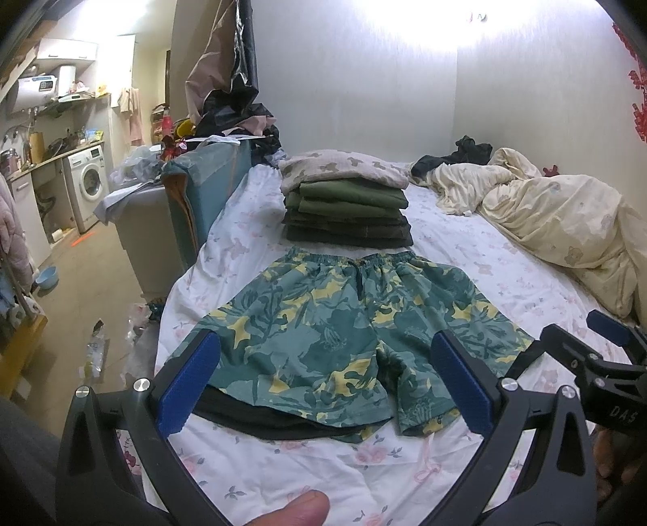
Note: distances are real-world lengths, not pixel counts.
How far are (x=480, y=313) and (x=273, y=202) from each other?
26.21 inches

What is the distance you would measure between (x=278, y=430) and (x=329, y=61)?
182.9 cm

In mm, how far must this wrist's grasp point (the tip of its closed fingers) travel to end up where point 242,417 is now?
196

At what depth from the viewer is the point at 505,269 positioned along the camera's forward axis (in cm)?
53.4

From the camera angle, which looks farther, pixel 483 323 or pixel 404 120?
pixel 404 120

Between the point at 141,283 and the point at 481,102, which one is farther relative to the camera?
the point at 481,102

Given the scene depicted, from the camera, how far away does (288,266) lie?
1.556 feet

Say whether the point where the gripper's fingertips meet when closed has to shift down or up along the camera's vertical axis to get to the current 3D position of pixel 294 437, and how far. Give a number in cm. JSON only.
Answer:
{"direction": "down", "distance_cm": 16.2}

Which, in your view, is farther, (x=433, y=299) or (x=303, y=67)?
(x=303, y=67)

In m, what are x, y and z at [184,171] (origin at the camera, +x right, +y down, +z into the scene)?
(-0.289, -0.182, 0.432)

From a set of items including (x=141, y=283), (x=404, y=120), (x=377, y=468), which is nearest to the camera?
(x=377, y=468)

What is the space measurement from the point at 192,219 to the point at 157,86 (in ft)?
10.902

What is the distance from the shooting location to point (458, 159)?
130.4 cm

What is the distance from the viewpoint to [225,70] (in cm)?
94.7

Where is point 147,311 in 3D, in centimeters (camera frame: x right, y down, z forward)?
(-71.6, 20.9, 80.8)

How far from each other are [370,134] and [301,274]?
4.878 feet

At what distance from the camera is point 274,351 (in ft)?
1.061

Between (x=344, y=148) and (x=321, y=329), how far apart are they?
5.035 ft

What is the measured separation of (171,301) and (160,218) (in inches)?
16.65

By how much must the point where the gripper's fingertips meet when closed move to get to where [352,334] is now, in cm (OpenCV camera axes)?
(4.1, 7.4, 22.3)

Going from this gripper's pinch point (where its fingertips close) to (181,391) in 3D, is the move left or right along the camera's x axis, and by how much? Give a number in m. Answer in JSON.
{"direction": "left", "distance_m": 0.051}

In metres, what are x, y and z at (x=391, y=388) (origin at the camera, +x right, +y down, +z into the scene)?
(0.087, 0.166, 0.284)

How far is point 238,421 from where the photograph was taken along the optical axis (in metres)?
0.228

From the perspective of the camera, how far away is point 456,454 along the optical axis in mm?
196

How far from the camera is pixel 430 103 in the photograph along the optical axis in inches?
57.85

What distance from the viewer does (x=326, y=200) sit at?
1.771 ft

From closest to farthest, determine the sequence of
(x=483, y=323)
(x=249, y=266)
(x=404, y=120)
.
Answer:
(x=483, y=323) → (x=249, y=266) → (x=404, y=120)
